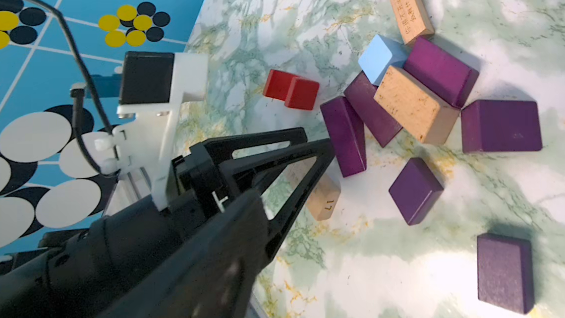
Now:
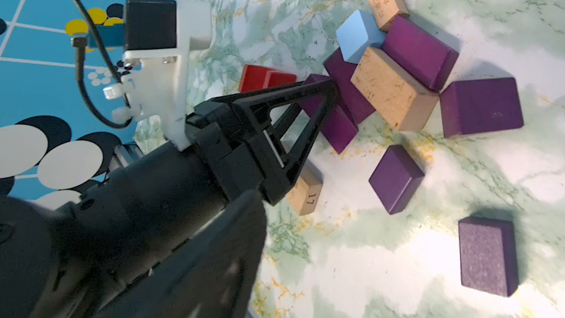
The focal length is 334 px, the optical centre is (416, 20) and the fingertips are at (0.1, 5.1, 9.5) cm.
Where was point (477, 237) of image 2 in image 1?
[495, 253]
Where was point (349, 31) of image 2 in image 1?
[371, 51]
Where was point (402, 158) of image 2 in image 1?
[422, 170]
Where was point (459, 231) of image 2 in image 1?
[477, 246]
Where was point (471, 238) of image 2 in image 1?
[489, 254]
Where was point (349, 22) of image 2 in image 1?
[373, 41]
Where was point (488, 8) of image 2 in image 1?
[513, 32]
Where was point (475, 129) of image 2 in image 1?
[495, 148]
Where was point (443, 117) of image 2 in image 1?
[463, 133]
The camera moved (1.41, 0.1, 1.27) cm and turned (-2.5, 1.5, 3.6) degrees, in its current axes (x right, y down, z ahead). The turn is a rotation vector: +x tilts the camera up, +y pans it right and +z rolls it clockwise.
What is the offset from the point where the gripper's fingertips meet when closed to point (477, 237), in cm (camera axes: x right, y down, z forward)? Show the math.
Match in image 1: (495, 253)
Lens distortion: small
With the camera's turn undone = (495, 253) rotated by (2.5, -1.5, -3.6) degrees = (497, 226)
Disparity in x = 497 - 477 = 20 px
Pixels from centre = 497 - 416 = 81 px
Depth = (focal length * move right - pixels from centre * move ahead) / disparity = (334 * 1.41 - 81 * 1.27) / 20 = (470.94 - 102.87) / 20 = 368.07 / 20 = 18.4 cm
Right of the camera: about 3.4 cm
Down from the camera: about 11.2 cm
Offset = (right, down, depth) - fingertips = (3.4, 11.2, 18.4) - (0.1, 5.1, 9.5) = (3.3, 6.1, 8.9) cm
Would the fingertips close on that exact spot? no
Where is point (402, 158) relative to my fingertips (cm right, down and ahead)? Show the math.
Match in image 1: (422, 170)
Lens distortion: small
With the camera's turn undone = (422, 170) rotated by (2.5, -1.5, -3.6) degrees = (422, 152)
Disparity in x = 422 - 402 = 20 px
Pixels from centre = 422 - 416 = 6 px
Depth = (focal length * move right - pixels from centre * move ahead) / disparity = (334 * 1.41 - 6 * 1.27) / 20 = (470.94 - 7.62) / 20 = 463.32 / 20 = 23.2 cm
Right of the camera: about -1.0 cm
Down from the camera: about 8.9 cm
Offset = (right, down, depth) - fingertips = (-1.0, 8.9, 23.2) - (0.1, 5.1, 9.5) = (-1.1, 3.8, 13.7) cm
Would the fingertips close on that exact spot? no
